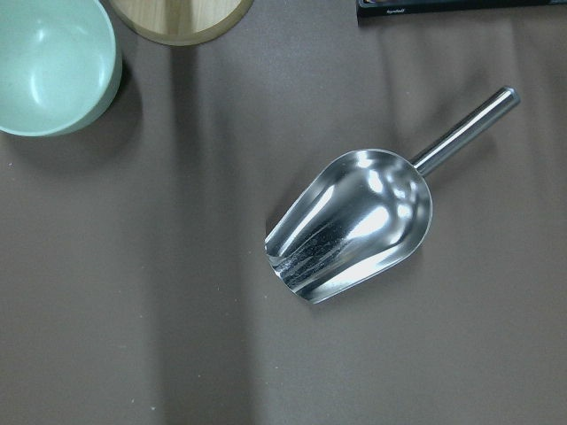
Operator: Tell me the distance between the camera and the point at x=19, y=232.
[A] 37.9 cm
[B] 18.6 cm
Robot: [A] 37.9 cm
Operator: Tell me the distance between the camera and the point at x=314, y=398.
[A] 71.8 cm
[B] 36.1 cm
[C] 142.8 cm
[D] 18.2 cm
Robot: [B] 36.1 cm
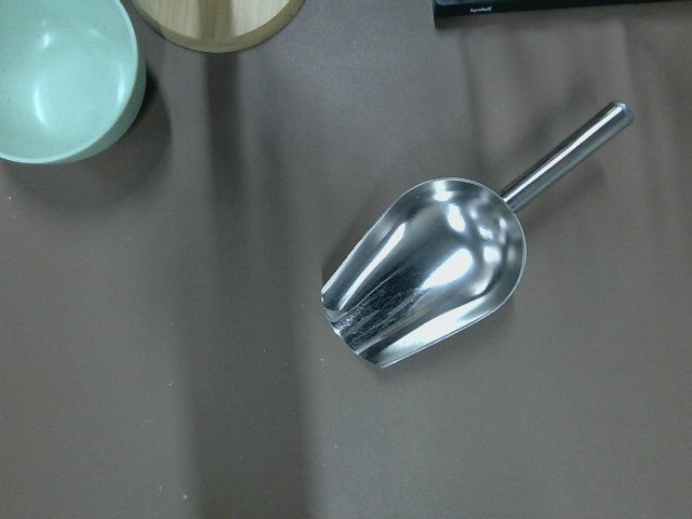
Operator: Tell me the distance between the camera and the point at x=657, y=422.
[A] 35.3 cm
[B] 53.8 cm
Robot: [A] 35.3 cm
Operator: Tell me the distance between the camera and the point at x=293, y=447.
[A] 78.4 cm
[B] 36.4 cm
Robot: [B] 36.4 cm
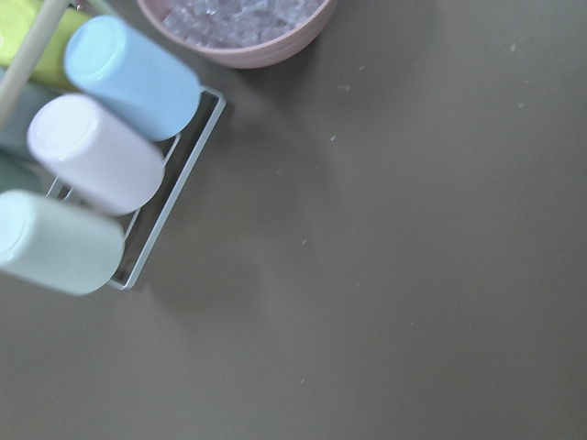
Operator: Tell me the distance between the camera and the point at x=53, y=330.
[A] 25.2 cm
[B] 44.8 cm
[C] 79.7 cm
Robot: [B] 44.8 cm
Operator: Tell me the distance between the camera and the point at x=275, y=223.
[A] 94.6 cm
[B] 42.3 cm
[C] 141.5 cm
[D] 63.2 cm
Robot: [B] 42.3 cm
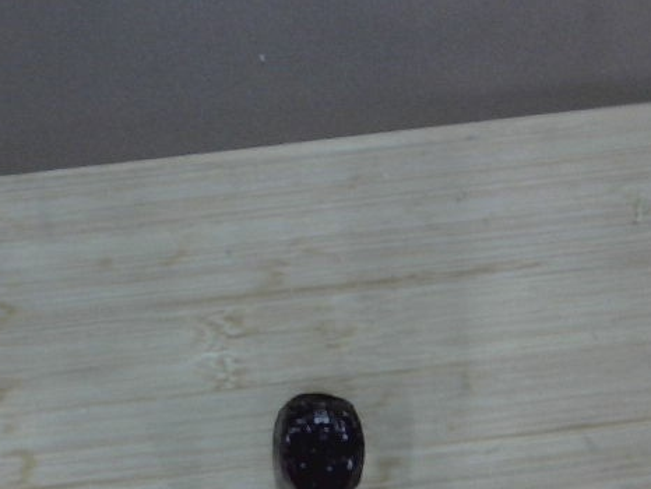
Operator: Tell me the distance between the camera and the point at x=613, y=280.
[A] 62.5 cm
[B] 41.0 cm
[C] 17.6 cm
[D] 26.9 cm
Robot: [C] 17.6 cm
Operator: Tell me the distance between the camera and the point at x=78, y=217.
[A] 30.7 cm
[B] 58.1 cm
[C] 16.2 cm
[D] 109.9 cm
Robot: [C] 16.2 cm
